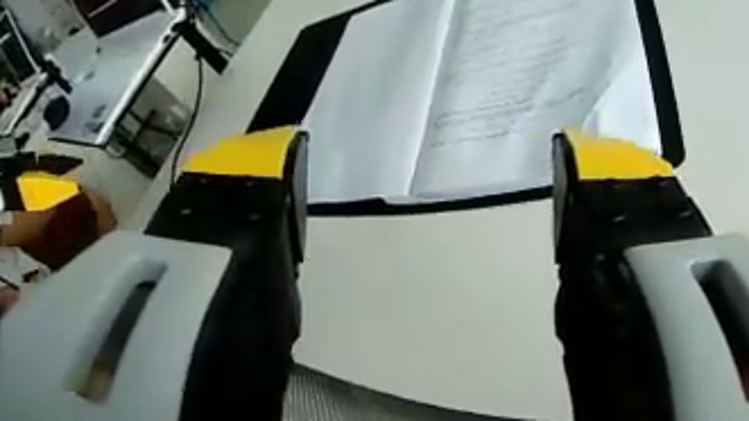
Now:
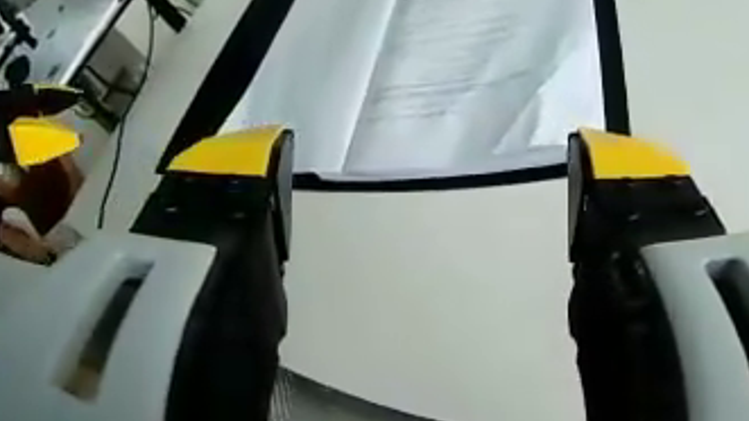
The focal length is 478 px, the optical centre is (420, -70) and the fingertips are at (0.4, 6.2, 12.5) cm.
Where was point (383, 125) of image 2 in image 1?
[448, 149]
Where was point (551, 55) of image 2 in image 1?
[603, 73]
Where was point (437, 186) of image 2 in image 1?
[503, 201]
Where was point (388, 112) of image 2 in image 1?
[451, 136]
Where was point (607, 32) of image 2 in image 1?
[654, 49]
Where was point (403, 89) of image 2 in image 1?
[464, 113]
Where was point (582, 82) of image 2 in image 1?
[634, 96]
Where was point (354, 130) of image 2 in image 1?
[418, 155]
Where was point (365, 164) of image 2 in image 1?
[432, 186]
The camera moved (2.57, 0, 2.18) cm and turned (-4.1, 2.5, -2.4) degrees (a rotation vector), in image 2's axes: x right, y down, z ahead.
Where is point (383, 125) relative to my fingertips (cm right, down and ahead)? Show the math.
Same point in image 1: (448, 149)
Lens distortion: too large to triangulate
Depth by eye ≈ 33.1 cm
Right of the camera ≈ -2.7 cm
Down from the camera ≈ 14.4 cm
Offset = (right, down, depth) − fingertips = (-2.7, 14.4, 33.1) − (0.4, 6.2, 12.5) = (-3.1, 8.2, 20.6) cm
Would the fingertips close on that exact spot? no
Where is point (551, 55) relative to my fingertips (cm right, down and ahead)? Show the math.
Same point in image 1: (603, 73)
Lens distortion: too large to triangulate
Depth by eye ≈ 30.6 cm
Right of the camera ≈ 8.8 cm
Down from the camera ≈ 8.4 cm
Offset = (right, down, depth) − fingertips = (8.8, 8.4, 30.6) − (0.4, 6.2, 12.5) = (8.4, 2.2, 18.1) cm
Would the fingertips close on that exact spot? no
